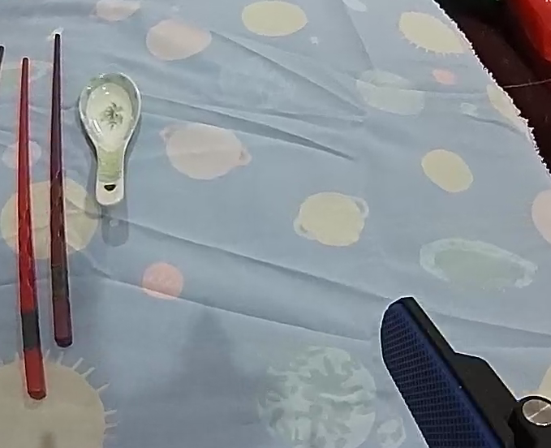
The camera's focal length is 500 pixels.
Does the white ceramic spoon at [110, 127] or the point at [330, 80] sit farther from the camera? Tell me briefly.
The point at [330, 80] is the more distant one.
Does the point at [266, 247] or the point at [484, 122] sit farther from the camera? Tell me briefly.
The point at [484, 122] is the more distant one.
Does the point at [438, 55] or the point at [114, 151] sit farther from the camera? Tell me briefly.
The point at [438, 55] is the more distant one.
